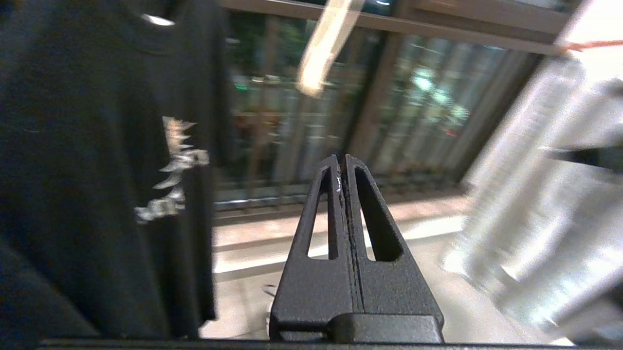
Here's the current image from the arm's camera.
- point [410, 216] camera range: 154.8 centimeters
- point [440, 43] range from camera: 114.3 centimeters
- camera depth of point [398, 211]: 155.9 centimeters
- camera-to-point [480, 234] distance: 108.6 centimeters
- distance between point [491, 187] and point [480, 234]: 16.4 centimeters
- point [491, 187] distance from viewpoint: 106.2 centimeters
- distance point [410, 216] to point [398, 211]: 5.9 centimeters
